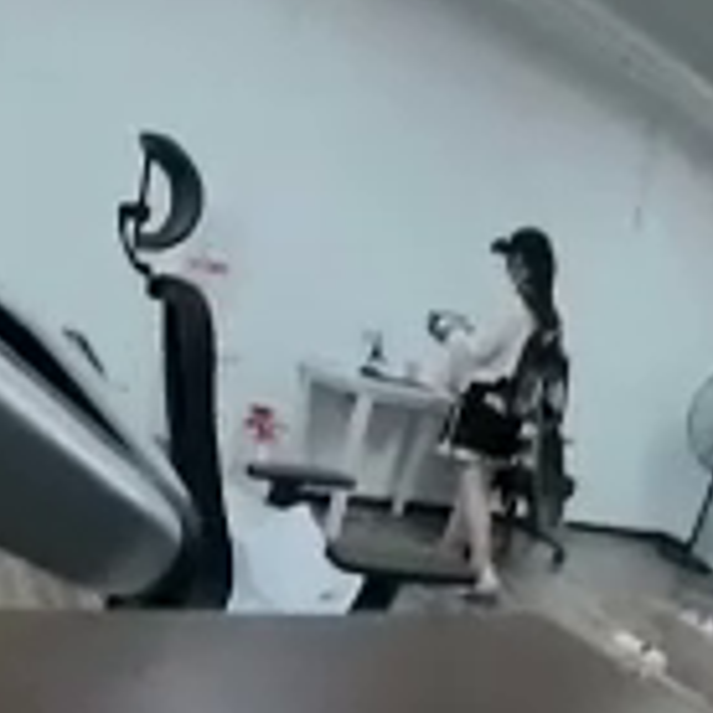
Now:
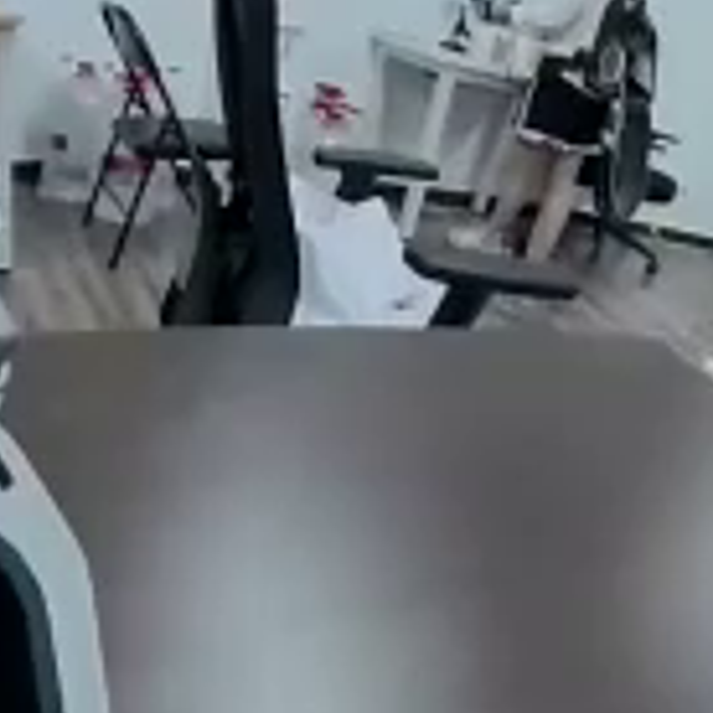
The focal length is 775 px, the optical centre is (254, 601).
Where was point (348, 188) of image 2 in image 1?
[277, 496]
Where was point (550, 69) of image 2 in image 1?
[475, 395]
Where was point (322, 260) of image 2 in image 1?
[254, 560]
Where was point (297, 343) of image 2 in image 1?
[231, 623]
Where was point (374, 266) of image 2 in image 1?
[300, 564]
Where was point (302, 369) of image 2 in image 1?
[236, 641]
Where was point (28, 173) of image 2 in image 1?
out of view
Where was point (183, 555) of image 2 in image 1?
out of view
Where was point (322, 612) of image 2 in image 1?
out of view
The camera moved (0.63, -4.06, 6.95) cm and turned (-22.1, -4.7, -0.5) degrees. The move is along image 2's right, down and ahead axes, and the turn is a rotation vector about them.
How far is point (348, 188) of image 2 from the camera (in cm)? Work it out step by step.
Match in image 1: (277, 496)
Lens distortion: too large to triangulate
Depth by eye: about 140.7 cm
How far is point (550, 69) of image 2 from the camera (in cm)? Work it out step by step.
Match in image 1: (475, 395)
Lens distortion: too large to triangulate
Depth by eye: about 284.6 cm
